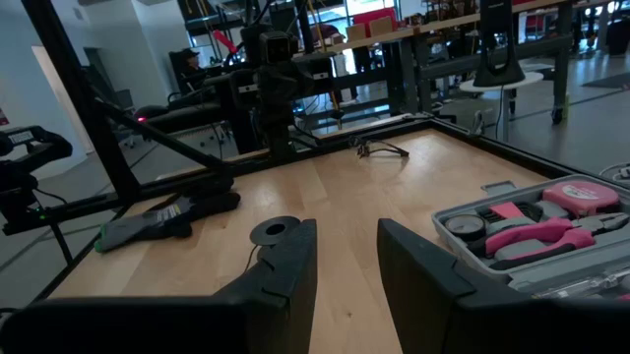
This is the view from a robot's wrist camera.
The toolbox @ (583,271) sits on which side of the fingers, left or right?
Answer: For the toolbox @ (583,271), it's right.
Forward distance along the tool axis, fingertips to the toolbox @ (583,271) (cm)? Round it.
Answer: Something like 13 centimeters.
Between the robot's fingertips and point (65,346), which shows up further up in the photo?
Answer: The robot's fingertips are further up in the photo.
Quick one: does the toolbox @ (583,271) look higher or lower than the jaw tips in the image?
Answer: In the image, the toolbox @ (583,271) appears lower than the jaw tips.
